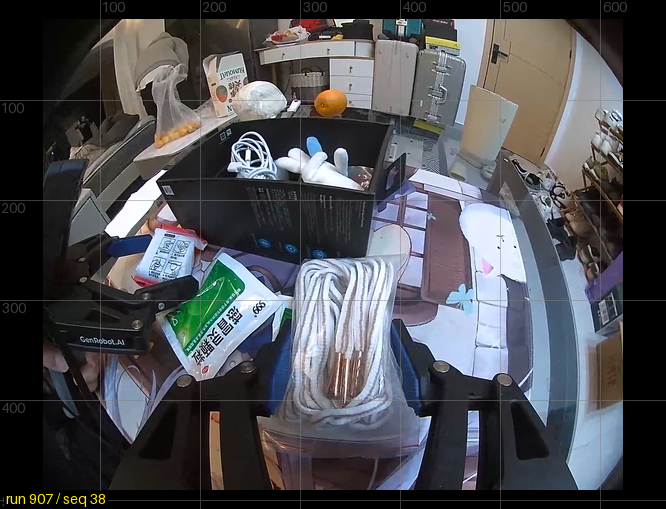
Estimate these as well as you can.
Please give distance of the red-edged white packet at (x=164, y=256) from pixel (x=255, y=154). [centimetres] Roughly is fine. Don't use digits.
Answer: Thirteen centimetres.
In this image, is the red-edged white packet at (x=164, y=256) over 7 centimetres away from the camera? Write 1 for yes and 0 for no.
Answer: 1
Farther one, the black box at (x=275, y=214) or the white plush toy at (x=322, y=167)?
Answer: The white plush toy.
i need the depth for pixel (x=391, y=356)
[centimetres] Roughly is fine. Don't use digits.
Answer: Ten centimetres.
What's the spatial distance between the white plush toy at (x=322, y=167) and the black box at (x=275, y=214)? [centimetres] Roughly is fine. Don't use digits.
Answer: Seven centimetres.
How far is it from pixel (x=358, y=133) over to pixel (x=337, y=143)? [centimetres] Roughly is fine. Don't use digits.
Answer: Two centimetres.
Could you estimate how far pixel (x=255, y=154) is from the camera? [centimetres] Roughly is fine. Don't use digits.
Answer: Nineteen centimetres.
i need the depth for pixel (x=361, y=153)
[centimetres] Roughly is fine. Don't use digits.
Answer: Nineteen centimetres.
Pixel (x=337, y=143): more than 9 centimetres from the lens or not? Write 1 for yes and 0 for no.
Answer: 1
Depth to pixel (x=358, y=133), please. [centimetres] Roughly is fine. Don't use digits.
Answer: Eighteen centimetres.
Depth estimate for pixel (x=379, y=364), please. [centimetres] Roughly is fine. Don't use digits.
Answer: Ten centimetres.
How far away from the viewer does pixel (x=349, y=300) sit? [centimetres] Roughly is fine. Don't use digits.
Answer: Twelve centimetres.
